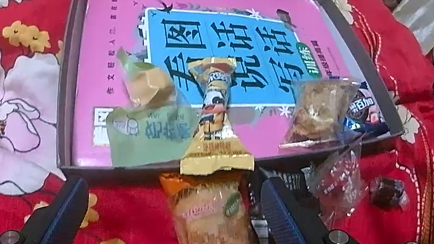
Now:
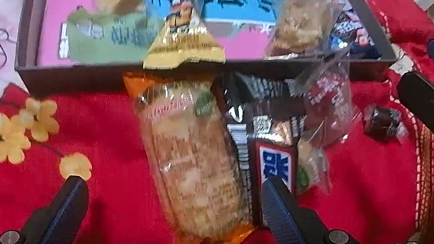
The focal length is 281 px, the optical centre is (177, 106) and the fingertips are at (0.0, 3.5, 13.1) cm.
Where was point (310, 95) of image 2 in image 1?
[324, 185]
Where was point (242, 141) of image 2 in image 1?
[264, 235]
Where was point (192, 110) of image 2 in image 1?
[222, 210]
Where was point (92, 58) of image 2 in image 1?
[131, 160]
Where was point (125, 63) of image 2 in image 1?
[162, 166]
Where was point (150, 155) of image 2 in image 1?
out of view
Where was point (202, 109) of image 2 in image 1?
[230, 208]
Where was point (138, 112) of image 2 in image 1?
[173, 207]
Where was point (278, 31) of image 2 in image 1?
[298, 119]
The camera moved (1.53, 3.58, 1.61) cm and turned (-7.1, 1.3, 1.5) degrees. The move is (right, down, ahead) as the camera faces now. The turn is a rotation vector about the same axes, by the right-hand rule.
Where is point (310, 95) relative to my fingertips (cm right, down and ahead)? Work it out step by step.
In image 1: (324, 185)
Lens distortion: too large to triangulate
Estimated depth ≈ 15.3 cm
Right of the camera ≈ 7.9 cm
Down from the camera ≈ -0.7 cm
From the fingertips = (right, down, depth) - fingertips = (7.9, -0.7, 15.3) - (0.0, 3.5, 13.1) = (7.9, -4.2, 2.2) cm
Would the fingertips close on that exact spot? no
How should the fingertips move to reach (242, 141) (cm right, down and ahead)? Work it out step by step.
In image 1: (264, 235)
Lens distortion: too large to triangulate
Estimated depth ≈ 13.3 cm
Right of the camera = (x - centre x) × depth / focal length = (242 - 177) × 13.3 / 281 = 3.1 cm
Down from the camera = (y - centre y) × depth / focal length = (141 - 106) × 13.3 / 281 = 1.7 cm
From the fingertips = (right, down, depth) - fingertips = (3.1, 1.7, 13.3) - (0.0, 3.5, 13.1) = (3.1, -1.8, 0.2) cm
Would the fingertips close on that exact spot? maybe
